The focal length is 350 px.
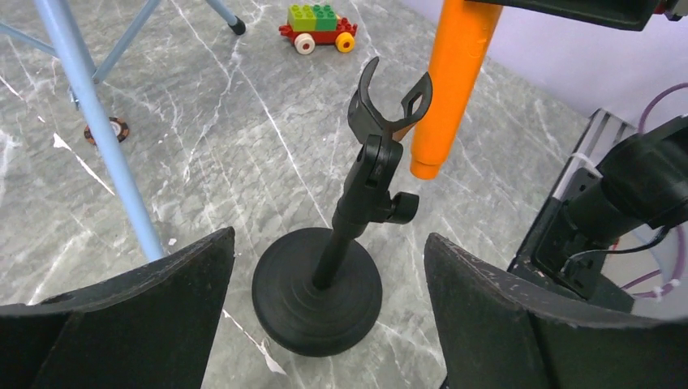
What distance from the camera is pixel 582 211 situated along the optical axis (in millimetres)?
393

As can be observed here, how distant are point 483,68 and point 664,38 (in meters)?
0.240

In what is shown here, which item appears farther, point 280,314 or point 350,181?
point 280,314

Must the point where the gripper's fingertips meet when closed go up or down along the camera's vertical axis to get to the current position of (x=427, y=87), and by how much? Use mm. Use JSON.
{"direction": "up", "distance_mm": 74}

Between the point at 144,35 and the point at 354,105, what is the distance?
415 mm

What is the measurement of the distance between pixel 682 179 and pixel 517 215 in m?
0.150

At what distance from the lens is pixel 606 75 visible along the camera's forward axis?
564 mm

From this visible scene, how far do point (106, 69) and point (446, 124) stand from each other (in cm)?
32.8

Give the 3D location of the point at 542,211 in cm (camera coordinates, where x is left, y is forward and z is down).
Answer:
(-25.0, 43.7, 1.8)

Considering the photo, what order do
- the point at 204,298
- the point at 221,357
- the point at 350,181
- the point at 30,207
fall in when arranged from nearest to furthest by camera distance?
the point at 204,298
the point at 350,181
the point at 221,357
the point at 30,207

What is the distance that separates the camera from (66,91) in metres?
0.380

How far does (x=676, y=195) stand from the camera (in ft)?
0.990

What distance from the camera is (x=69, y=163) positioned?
0.333 m

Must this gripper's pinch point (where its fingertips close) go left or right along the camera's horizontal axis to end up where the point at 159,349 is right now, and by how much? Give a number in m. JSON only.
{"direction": "left", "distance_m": 0.041}

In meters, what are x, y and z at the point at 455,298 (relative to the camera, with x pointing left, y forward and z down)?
(-0.035, 0.107, 0.031)

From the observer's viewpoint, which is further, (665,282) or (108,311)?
(665,282)

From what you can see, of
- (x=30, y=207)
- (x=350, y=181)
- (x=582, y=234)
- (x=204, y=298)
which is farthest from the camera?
(x=582, y=234)

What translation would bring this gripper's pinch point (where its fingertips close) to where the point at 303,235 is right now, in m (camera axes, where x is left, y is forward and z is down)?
(0.031, 0.182, 0.019)

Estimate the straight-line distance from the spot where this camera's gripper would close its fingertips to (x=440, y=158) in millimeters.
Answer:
156

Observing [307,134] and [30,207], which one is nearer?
[30,207]

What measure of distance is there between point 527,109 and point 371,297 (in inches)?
16.77

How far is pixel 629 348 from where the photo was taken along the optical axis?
0.152ft

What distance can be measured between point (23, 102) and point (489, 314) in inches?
18.78

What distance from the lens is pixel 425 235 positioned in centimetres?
37.4

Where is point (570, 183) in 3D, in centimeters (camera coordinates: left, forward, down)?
(-30.1, 45.9, -1.7)

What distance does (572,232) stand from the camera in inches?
15.84

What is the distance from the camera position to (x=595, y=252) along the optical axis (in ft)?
1.296
